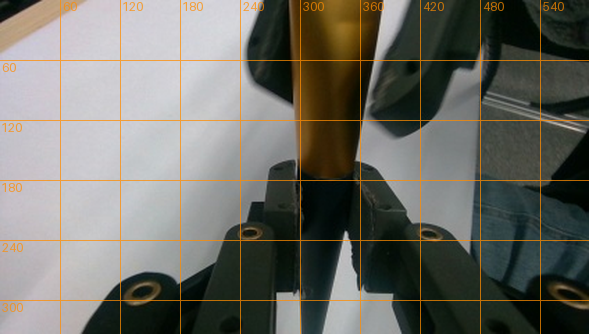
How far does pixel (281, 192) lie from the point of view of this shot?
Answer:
8.6 cm.
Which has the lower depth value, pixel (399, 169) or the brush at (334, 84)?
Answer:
The brush at (334, 84).
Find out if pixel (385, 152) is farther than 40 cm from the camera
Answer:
Nope.
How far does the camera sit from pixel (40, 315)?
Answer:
18.9 cm.
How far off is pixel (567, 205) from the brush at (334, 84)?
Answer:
40.0 cm.
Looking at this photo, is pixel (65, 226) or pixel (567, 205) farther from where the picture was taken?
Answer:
Pixel (567, 205).
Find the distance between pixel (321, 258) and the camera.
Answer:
10.5 cm.
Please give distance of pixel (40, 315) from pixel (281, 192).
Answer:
20.5 cm.
